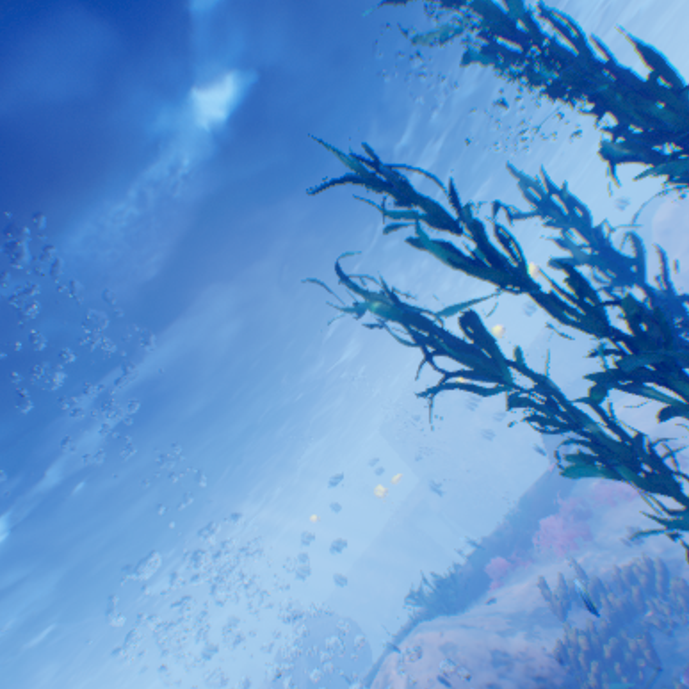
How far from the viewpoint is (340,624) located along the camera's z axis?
27114mm

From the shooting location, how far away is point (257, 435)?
2545 cm

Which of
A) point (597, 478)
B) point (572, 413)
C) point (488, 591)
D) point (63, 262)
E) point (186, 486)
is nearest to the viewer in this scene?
point (572, 413)

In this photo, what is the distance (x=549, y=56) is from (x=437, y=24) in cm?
1073

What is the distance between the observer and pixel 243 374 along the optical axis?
19.4 metres

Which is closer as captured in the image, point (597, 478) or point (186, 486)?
point (597, 478)

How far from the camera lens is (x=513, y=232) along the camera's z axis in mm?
43219

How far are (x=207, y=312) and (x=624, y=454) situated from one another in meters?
11.5

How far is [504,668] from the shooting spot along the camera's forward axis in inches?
429

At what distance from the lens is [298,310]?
1962 cm

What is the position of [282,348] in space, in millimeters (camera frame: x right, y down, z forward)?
(-2308, 235, 20738)

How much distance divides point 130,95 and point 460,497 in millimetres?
30695

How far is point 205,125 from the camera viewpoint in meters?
10.5

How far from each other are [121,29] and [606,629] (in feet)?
42.3

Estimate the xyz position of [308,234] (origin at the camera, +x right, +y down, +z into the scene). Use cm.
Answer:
(-105, -303, 1651)

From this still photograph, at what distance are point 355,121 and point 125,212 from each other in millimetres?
6770

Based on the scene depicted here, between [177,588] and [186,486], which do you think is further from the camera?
[177,588]

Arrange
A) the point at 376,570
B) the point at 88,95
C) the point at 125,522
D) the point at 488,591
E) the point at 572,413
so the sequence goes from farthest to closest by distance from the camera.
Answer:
the point at 376,570, the point at 125,522, the point at 488,591, the point at 88,95, the point at 572,413

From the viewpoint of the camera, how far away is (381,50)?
1354 cm

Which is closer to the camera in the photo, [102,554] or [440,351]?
[440,351]

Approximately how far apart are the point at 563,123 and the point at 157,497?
28368 mm

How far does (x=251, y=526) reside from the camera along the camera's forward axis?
39.0m

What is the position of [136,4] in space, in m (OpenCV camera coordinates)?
(-2.80, -4.47, 8.00)
